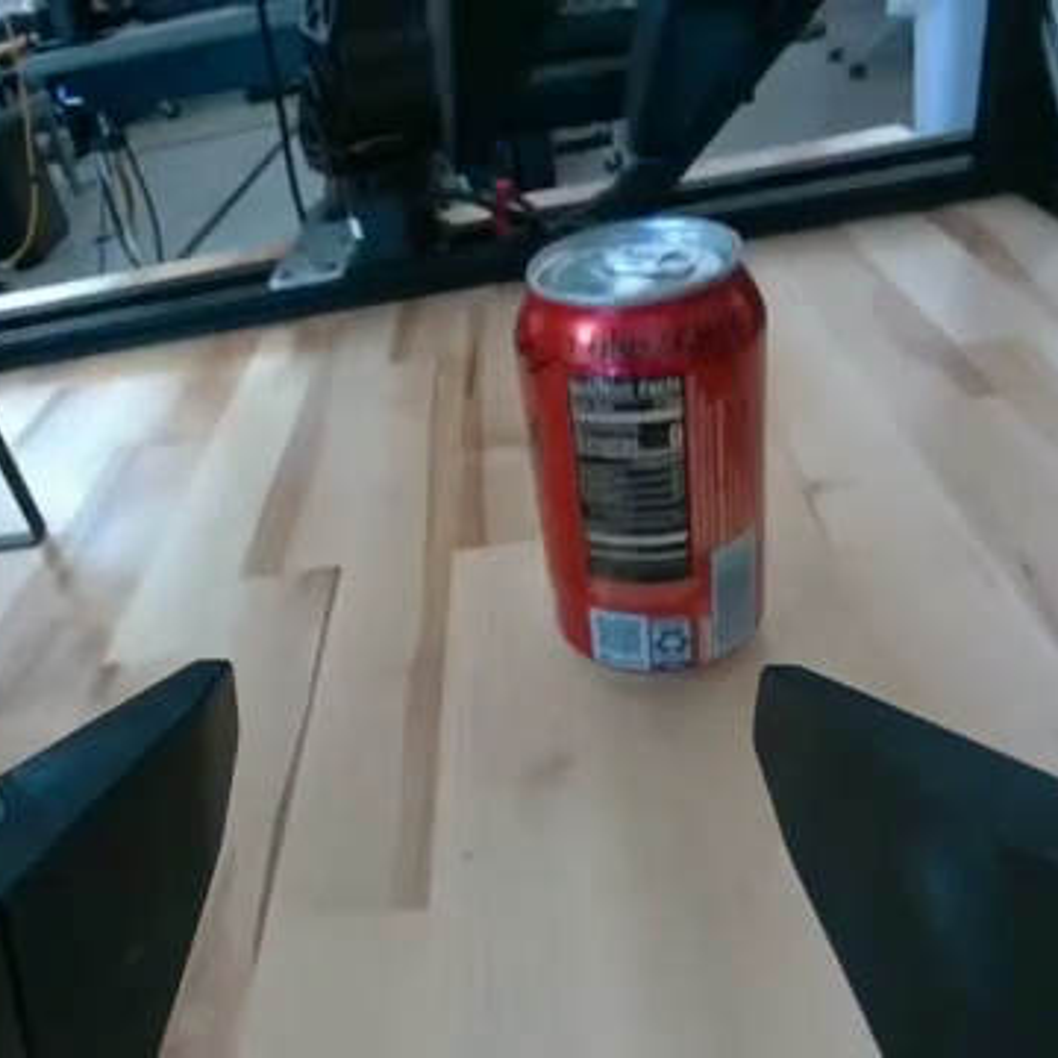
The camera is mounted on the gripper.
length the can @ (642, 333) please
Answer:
Lengthwise, the can @ (642, 333) comes in at around 12.4 cm.
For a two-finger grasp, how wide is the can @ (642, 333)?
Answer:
The width across the can @ (642, 333) works out to 5.8 cm.
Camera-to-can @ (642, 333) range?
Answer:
Looking through the camera, the can @ (642, 333) is about 22.2 cm away.
